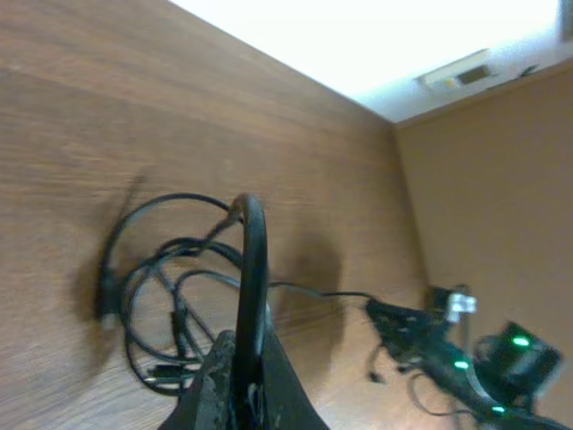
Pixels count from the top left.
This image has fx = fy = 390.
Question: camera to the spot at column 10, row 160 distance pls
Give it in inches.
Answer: It's 10.5 in away.

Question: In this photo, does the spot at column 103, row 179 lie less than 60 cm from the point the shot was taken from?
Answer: yes

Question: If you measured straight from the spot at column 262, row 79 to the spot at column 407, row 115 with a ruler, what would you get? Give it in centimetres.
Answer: 56.8 cm or so.

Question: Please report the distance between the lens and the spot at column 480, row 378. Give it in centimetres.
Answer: Roughly 50.3 cm from the viewpoint.

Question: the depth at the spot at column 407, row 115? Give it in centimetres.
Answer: It's 101.8 cm away.

